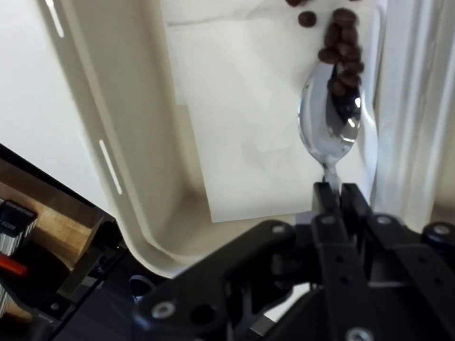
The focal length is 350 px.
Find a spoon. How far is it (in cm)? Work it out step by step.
Position in the image: (327, 121)
Edge pixels: (299, 120), (358, 130)
Size in pixels = sqrt((358 - 299)^2 + (130 - 120)^2) = 60 px
Physical size: about 3.1 cm
Distance = focal length * physical size / size in pixels = 350 * 3.1 / 60 = 18.1 cm
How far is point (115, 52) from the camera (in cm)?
17.6
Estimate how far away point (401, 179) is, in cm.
19.1
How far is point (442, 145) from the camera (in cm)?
16.0
